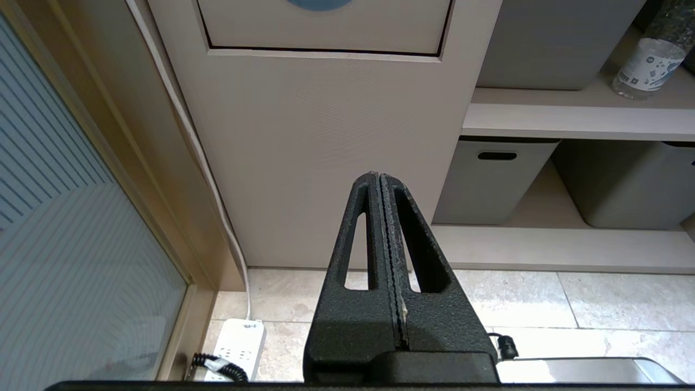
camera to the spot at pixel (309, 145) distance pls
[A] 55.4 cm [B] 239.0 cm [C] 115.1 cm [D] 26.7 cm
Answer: [A]
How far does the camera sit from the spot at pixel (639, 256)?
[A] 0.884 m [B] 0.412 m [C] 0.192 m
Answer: [A]
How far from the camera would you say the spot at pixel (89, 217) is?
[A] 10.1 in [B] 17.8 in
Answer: [B]
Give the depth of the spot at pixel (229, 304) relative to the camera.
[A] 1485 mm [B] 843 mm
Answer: [B]
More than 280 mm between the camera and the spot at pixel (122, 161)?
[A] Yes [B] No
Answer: [A]
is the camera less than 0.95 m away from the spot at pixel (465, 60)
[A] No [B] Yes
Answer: [B]
